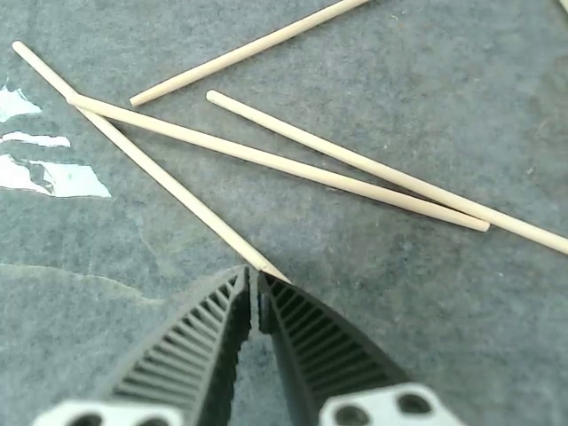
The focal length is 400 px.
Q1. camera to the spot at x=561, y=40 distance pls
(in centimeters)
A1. 20.8

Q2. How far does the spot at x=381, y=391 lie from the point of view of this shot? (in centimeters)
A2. 7.7

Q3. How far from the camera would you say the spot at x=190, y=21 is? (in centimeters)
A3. 21.1

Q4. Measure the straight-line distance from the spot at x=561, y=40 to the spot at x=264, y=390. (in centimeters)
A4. 22.6

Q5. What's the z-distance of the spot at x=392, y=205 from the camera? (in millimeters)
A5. 174

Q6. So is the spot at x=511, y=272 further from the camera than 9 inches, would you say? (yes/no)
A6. no

